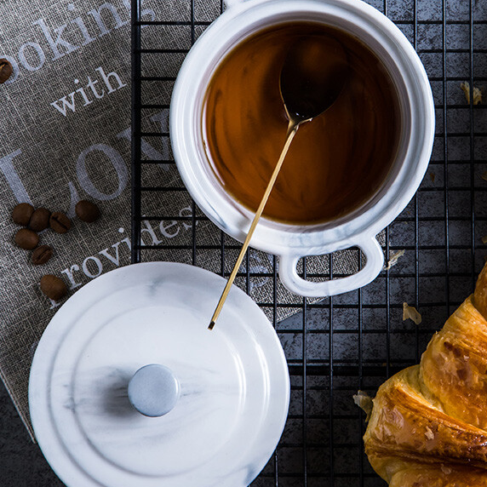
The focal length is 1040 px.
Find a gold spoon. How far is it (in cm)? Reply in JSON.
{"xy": [302, 106], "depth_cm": 40.6}
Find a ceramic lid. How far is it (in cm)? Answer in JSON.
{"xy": [167, 390], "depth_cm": 40.8}
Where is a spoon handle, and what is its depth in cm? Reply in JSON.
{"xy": [255, 220], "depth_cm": 39.7}
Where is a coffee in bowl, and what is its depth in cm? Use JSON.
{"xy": [318, 144], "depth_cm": 41.0}
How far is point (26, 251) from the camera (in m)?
0.484
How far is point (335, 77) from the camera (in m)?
0.410
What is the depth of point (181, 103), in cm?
39.4
